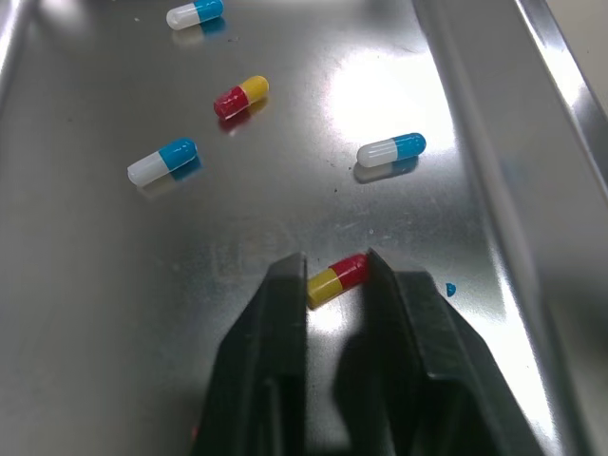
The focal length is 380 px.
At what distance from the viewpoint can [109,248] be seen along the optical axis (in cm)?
10.4

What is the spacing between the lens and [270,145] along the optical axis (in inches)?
4.64

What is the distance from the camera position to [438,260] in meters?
0.102

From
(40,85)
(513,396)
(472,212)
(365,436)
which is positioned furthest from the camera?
(40,85)

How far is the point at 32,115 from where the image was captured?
12.3 cm

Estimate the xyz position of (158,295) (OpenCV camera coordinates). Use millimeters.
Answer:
(-39, 17, 98)

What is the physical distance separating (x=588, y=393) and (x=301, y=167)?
91 mm

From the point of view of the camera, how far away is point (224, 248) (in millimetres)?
104

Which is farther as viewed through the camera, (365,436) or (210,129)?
(210,129)

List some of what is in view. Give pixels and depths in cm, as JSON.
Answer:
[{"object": "red-yellow capsule", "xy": [337, 277], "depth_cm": 10.0}]

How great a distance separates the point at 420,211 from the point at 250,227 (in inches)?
1.93

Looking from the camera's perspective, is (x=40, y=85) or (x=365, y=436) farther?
(x=40, y=85)

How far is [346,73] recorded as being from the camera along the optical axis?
5.14 inches

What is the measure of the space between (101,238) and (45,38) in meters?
0.092

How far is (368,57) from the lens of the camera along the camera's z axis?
0.438 ft

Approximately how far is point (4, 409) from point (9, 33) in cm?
13.3

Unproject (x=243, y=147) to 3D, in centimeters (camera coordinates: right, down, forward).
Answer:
(-2.0, -2.6, 11.8)

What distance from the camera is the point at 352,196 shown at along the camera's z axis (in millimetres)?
110
